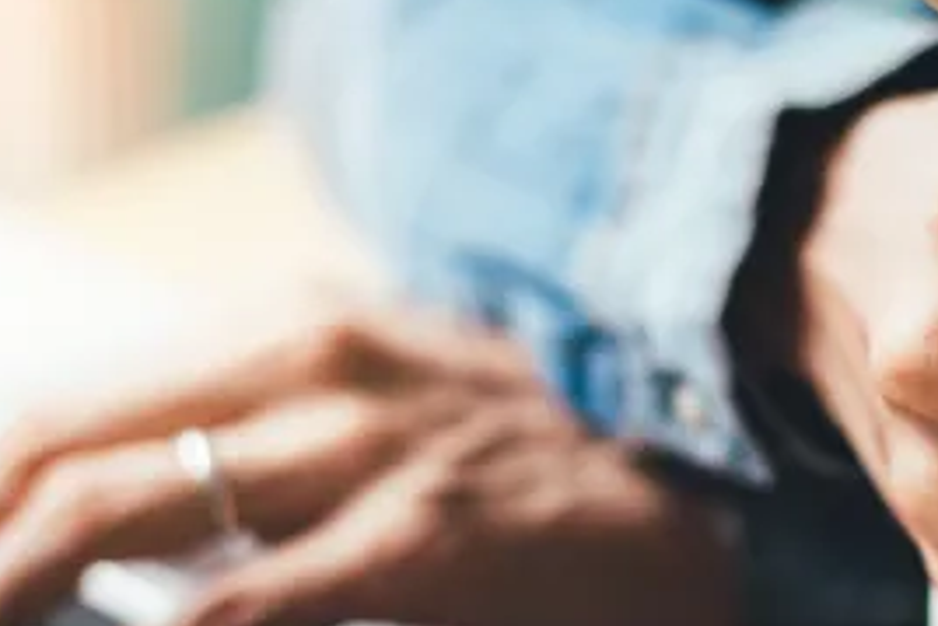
**Question:** distance from camera to the shirt cuff at (715, 218)?
(1) 639mm
(2) 1302mm
**Answer:** (1)

